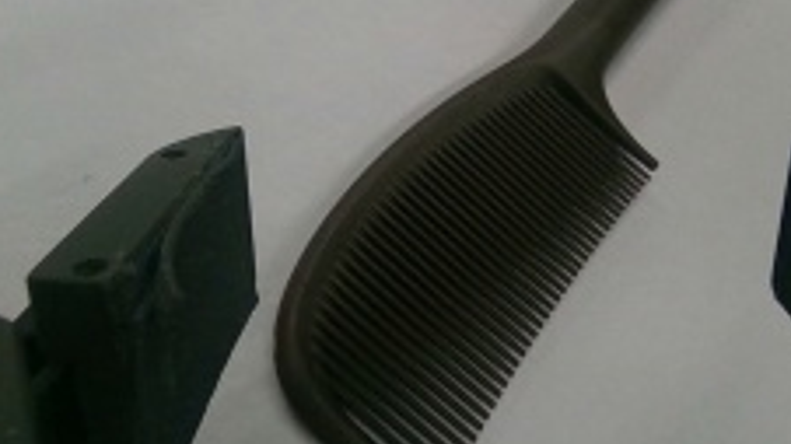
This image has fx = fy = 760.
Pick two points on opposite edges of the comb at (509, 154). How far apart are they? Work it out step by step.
Physical size ~ 5.2 cm
Edges: (437, 108), (614, 221)
Size in the image = sqrt((614 - 437)**2 + (221 - 108)**2) = 210 px
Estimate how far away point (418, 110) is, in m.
0.19
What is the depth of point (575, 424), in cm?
16.0
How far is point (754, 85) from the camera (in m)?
0.23
